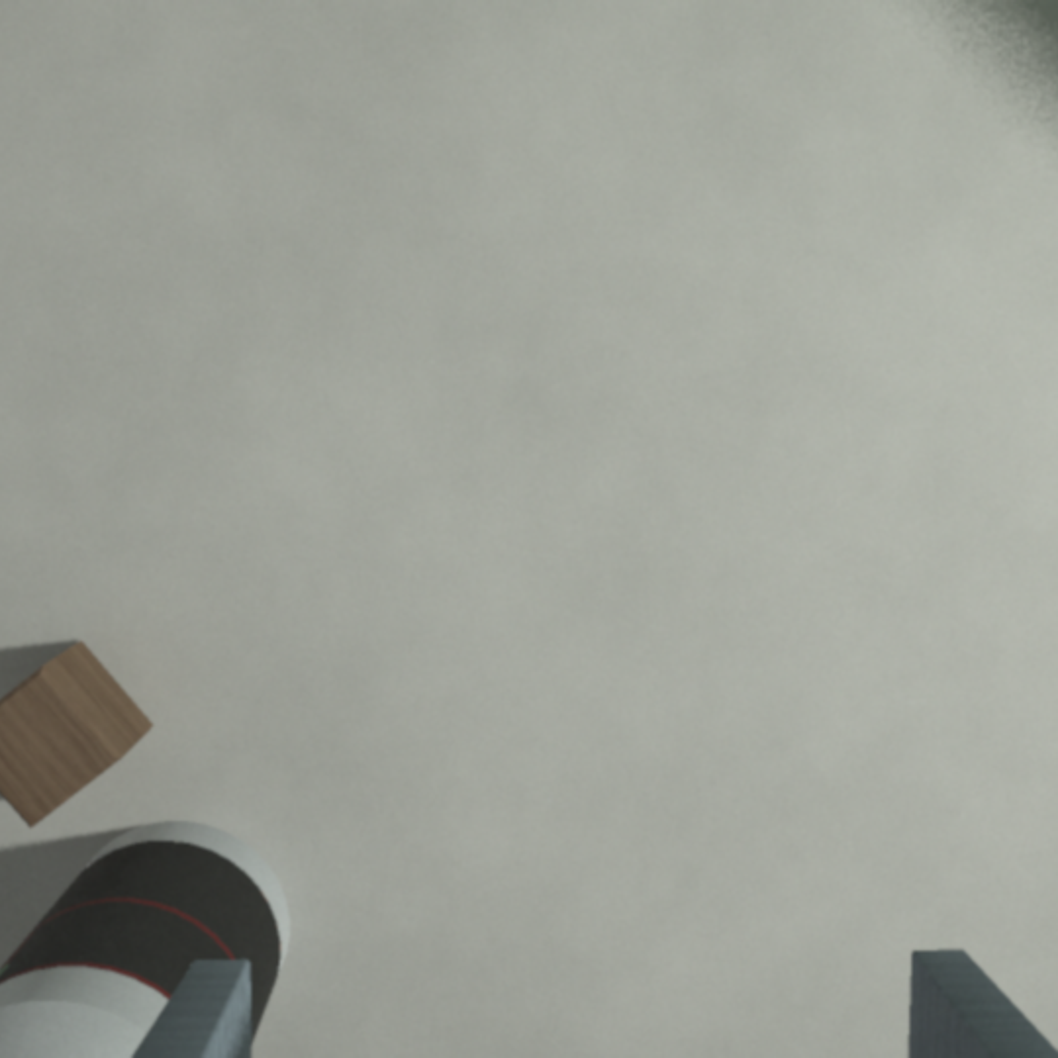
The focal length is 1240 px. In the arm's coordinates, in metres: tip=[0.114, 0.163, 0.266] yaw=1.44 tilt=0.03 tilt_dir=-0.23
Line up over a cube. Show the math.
Cube: at (53, 733)
Going straight down, the gripper lands at: (544, 665)
Gap right in the picture ~ -0.131 m
Gap up in the picture ~ -0.011 m
Picture right, in the arm's axes = (cos(yaw), sin(yaw)) = (cos(1.44), sin(1.44)) = (0.130, 0.991)
Picture up, in the arm's axes = (-sin(yaw), cos(yaw)) = (-0.991, 0.130)
Move = gap right * picture right + gap up * picture up = -0.131 * (0.130, 0.991) + (-0.011) * (-0.991, 0.130) = (-0.006, -0.131) m
Goal = tip + move = (0.114, 0.163) + (-0.006, -0.131) = (0.108, 0.032) m
Distance to move = sqrt((-0.006)**2 + (-0.131)**2) = 0.131 m
Already lined up (within 0.02 m)? 0.131 >= 0.02, so no
